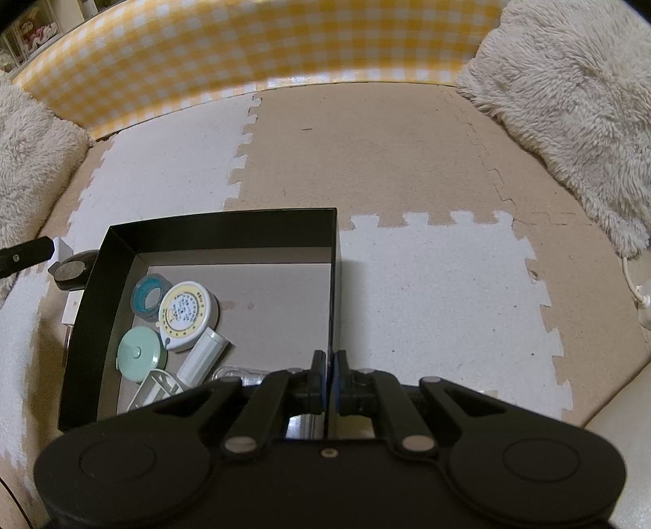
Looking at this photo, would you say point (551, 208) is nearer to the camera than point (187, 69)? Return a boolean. true
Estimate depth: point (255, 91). 40.2 centimeters
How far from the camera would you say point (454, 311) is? 22.6 centimeters
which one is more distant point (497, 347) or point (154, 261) point (154, 261)
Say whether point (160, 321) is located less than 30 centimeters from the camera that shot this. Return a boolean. true
